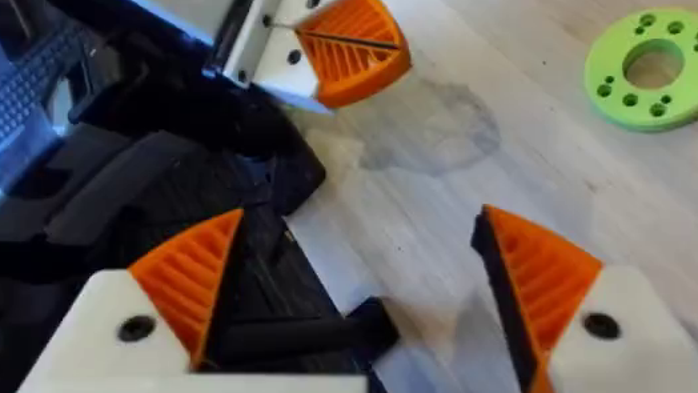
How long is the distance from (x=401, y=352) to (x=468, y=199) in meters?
0.146

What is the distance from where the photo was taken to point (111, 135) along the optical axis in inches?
16.37

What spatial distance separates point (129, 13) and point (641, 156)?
0.380 m

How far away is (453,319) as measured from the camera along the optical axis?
406 millimetres

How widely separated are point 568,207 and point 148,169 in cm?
38.2

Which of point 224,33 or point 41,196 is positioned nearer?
point 224,33

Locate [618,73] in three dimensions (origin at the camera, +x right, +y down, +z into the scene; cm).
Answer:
(19.8, -9.0, 35.5)

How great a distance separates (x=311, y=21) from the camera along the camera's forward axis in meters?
0.308

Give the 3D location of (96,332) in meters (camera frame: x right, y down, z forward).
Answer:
(-0.074, 0.040, 0.143)

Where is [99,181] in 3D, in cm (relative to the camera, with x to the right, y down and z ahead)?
(-23.8, -1.4, 46.7)

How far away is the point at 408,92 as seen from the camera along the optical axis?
0.469 m

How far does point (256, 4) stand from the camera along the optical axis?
1.023 feet

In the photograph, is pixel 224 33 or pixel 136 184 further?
pixel 136 184

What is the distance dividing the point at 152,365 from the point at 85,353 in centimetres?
2.1

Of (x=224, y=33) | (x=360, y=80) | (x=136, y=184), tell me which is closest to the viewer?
(x=360, y=80)

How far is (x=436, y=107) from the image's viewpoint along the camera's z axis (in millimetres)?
451

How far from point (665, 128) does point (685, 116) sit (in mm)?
16

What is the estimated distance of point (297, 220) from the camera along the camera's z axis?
51.3 centimetres

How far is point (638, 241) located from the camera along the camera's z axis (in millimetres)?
345

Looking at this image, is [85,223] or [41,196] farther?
[85,223]

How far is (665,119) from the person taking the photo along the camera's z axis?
33.4cm

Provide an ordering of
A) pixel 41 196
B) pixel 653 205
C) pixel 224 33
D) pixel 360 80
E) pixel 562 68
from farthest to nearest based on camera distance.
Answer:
pixel 41 196, pixel 562 68, pixel 653 205, pixel 224 33, pixel 360 80

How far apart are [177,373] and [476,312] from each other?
31.1cm
